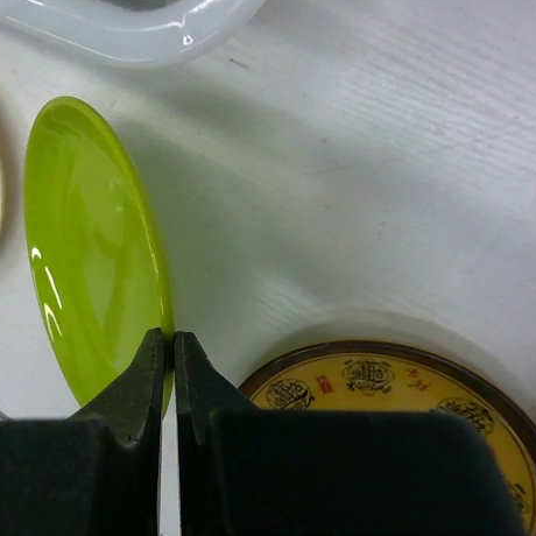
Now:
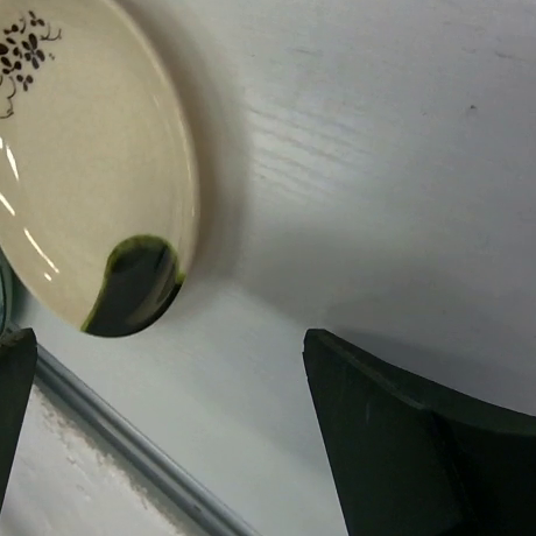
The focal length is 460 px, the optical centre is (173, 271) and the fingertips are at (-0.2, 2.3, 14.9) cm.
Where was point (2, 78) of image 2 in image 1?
out of view
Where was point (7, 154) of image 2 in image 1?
out of view
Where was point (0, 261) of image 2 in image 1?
out of view
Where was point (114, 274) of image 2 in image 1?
out of view
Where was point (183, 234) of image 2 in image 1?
out of view
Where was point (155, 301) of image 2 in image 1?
out of view
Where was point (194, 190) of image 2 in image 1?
[1, 200]
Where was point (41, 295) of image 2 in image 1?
out of view
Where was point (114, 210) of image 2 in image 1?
out of view
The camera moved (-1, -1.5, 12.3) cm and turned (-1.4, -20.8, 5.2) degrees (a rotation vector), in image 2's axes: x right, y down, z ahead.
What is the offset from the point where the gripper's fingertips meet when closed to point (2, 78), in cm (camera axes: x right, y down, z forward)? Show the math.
In image 1: out of view, so can't triangulate
Depth by eye ≈ 21.2 cm
Right of the camera ≈ -8.0 cm
Down from the camera ≈ -9.0 cm
From the fingertips = (right, down, depth) − fingertips = (-8.0, -9.0, 21.2) − (-0.2, 2.3, 14.9) = (-7.8, -11.3, 6.3) cm
Between the fingers? no
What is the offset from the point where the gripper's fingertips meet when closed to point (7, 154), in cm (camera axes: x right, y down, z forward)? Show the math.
In image 1: out of view, so can't triangulate
Depth by eye ≈ 23.6 cm
Right of the camera = (x − centre x) × depth ÷ focal length = (7 − 173) × 23.6 ÷ 460 = -8.5 cm
Down from the camera = (y − centre y) × depth ÷ focal length = (154 − 271) × 23.6 ÷ 460 = -6.0 cm
From the fingertips = (right, down, depth) − fingertips = (-8.5, -6.0, 23.6) − (-0.2, 2.3, 14.9) = (-8.3, -8.3, 8.7) cm
Between the fingers? no
